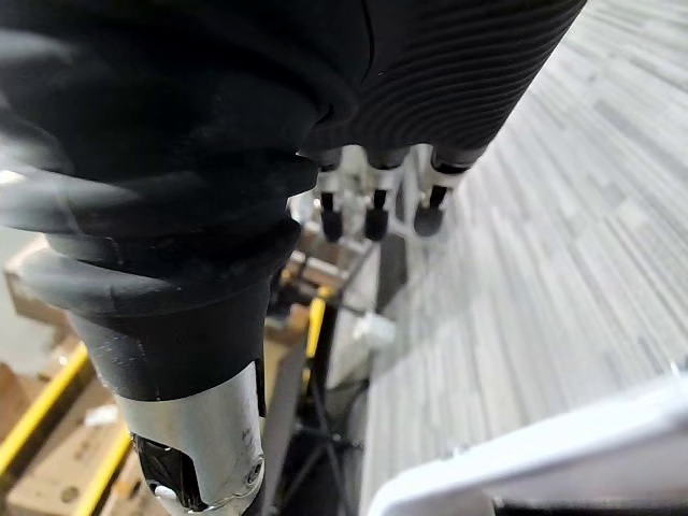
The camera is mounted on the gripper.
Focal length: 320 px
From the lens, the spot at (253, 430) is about 2.8 in away.
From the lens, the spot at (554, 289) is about 32.0 in away.
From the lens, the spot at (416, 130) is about 2.8 in away.
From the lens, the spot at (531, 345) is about 32.1 in away.
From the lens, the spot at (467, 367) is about 39.1 in away.
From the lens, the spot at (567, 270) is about 31.4 in away.
